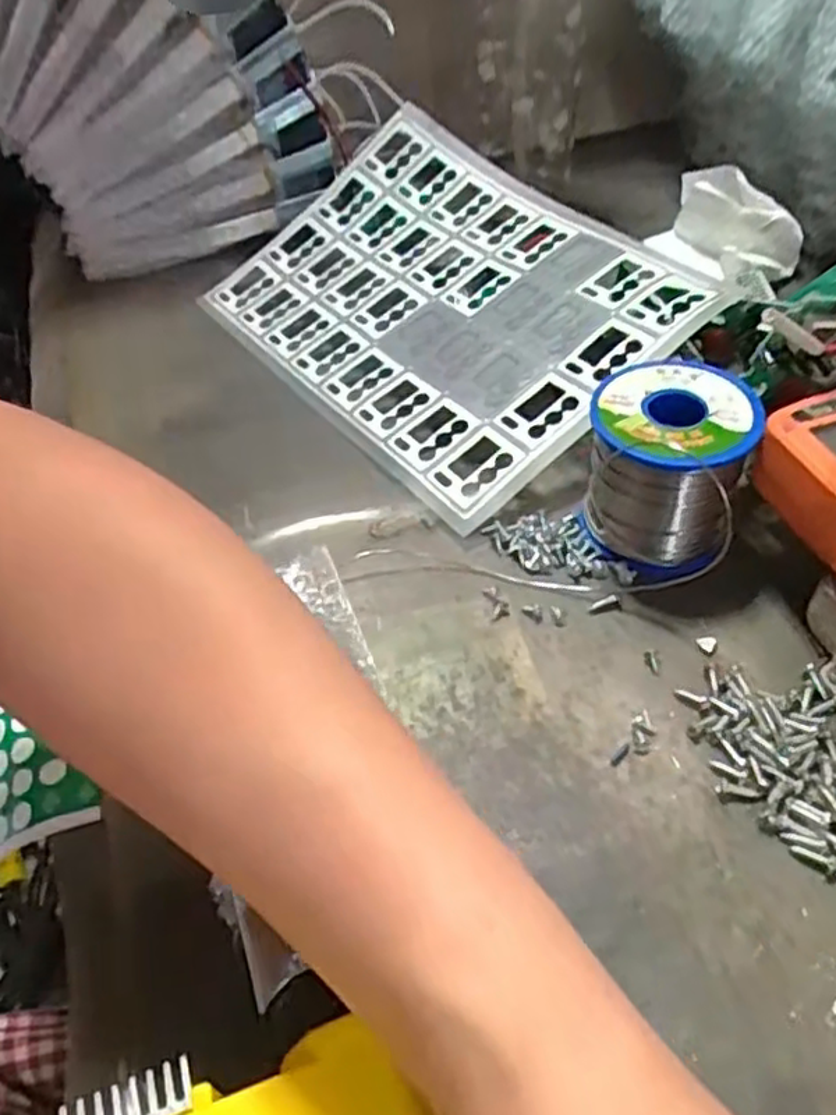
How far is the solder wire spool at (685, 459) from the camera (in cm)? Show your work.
Opposite edges: (673, 359), (673, 583)
Real size: about 9.4 cm
Apparent size = 583 - 359 = 224 px
Focal length: about 840 px
Distance from the camera = focal length * real size / apparent size = 840 * 9.4 / 224 = 35.2 cm
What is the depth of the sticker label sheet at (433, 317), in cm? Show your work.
Opposite edges: (362, 451), (601, 222)
Real size: about 18.0 cm
Apparent size = sqrt((601 - 362)^2 + (451 - 222)^2) = 331 px
Distance from the camera = focal length * real size / apparent size = 840 * 18.0 / 331 = 45.7 cm
